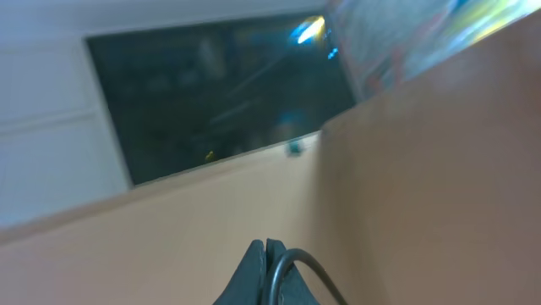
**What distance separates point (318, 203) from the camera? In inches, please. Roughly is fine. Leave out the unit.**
30

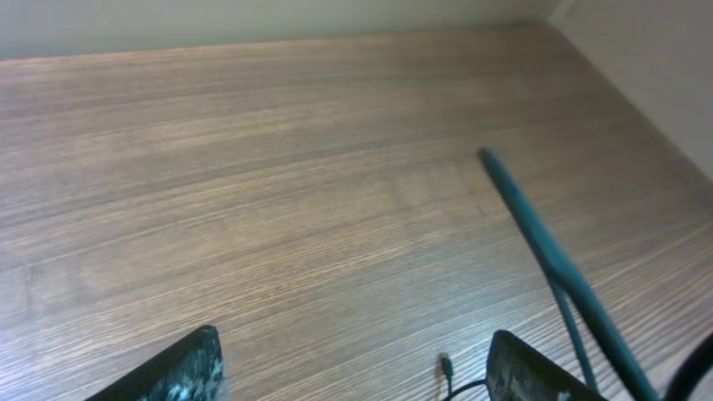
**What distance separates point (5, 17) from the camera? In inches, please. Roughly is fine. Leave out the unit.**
18

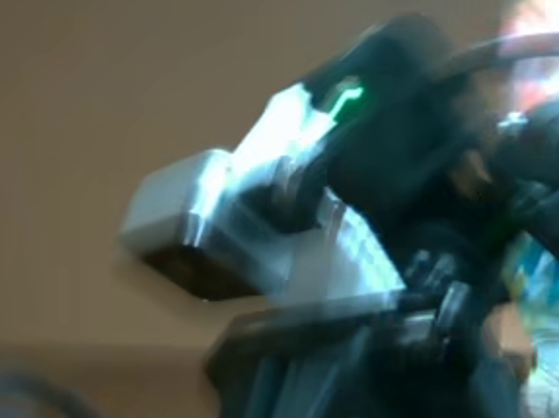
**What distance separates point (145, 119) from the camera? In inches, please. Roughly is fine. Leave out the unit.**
34

